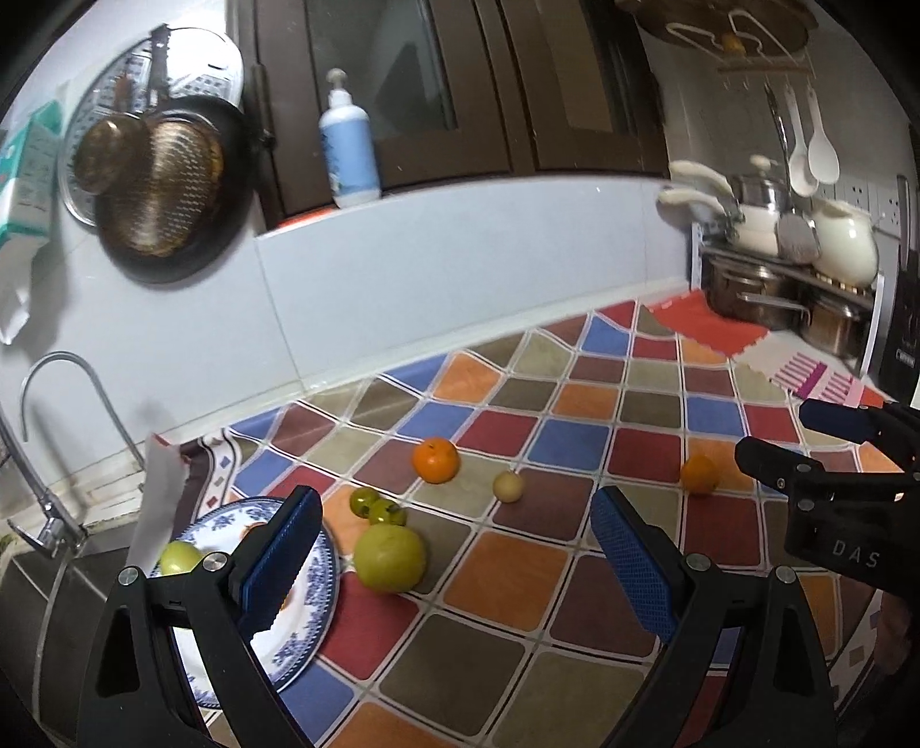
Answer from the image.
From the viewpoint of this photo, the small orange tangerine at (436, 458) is 301 millimeters away.
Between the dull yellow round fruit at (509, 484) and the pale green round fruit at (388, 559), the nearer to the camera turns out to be the pale green round fruit.
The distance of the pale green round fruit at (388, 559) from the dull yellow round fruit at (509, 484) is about 114 millimeters.
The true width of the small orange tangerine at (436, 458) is 40 millimeters.
